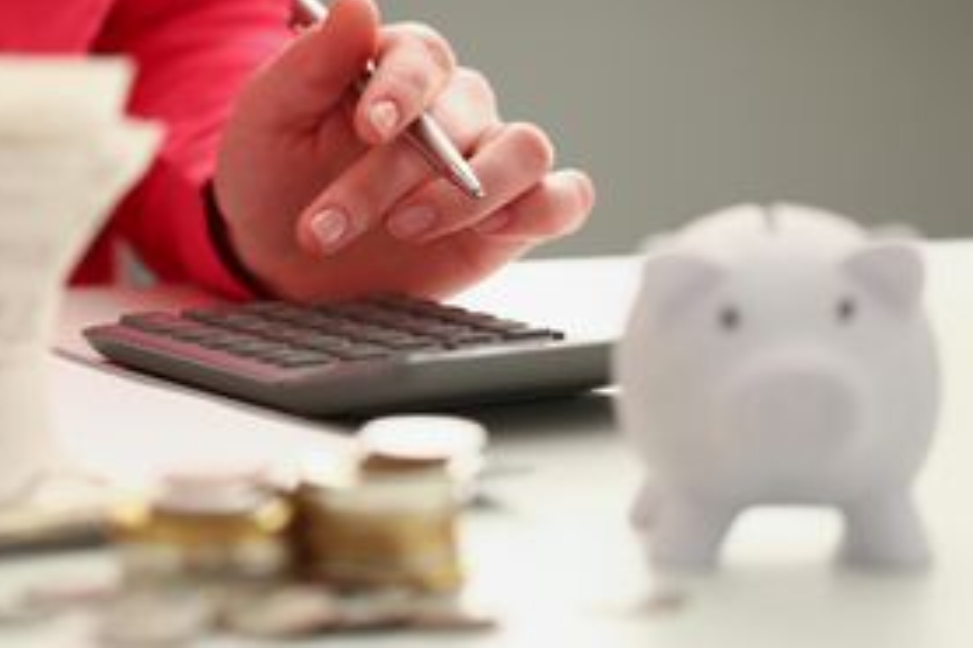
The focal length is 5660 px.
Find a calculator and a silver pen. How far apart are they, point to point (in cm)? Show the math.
Calculator: pixel (358, 352), depth ~ 142.7 cm
Silver pen: pixel (418, 127), depth ~ 153.9 cm
Gap in the image plane ~ 5.9 cm
Depth gap = 153.9 - 142.7 = 11.2 cm
Distance = sqrt(gap in the image plane**2 + depth gap**2) = sqrt(5.9**2 + 11.2**2) = 12.7 cm
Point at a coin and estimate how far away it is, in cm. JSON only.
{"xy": [425, 439], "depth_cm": 128.7}
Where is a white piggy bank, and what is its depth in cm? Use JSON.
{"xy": [778, 383], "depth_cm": 123.5}
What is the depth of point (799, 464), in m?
1.243
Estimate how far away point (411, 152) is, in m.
1.558
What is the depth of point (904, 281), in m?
1.232
